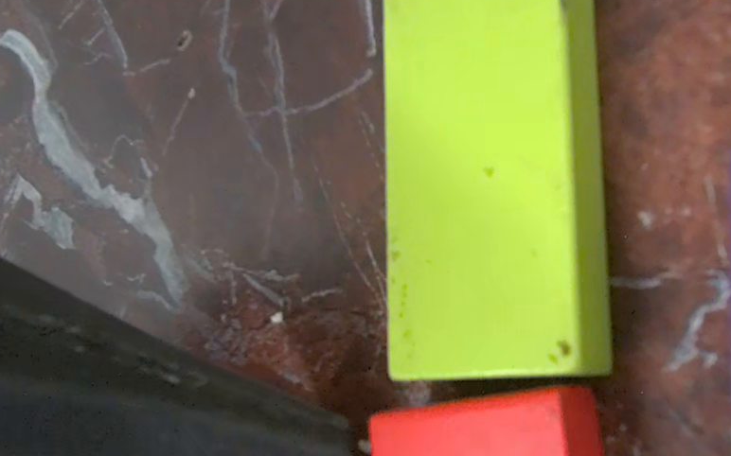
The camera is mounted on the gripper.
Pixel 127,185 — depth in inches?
6.5
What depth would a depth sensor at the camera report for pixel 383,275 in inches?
4.5
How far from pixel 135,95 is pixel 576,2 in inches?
4.5
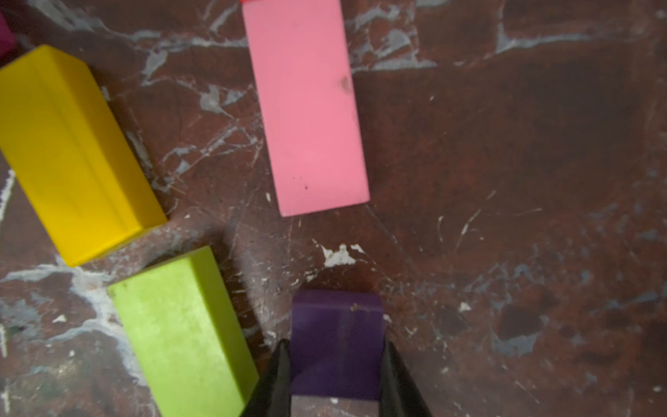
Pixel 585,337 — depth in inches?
4.0
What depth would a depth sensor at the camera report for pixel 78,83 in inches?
3.2
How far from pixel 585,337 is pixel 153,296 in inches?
6.3
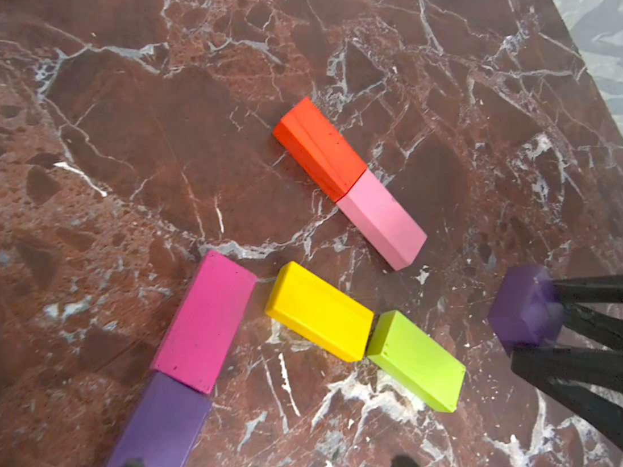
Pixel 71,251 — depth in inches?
6.6
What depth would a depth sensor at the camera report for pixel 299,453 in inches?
7.6
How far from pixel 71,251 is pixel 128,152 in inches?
2.3
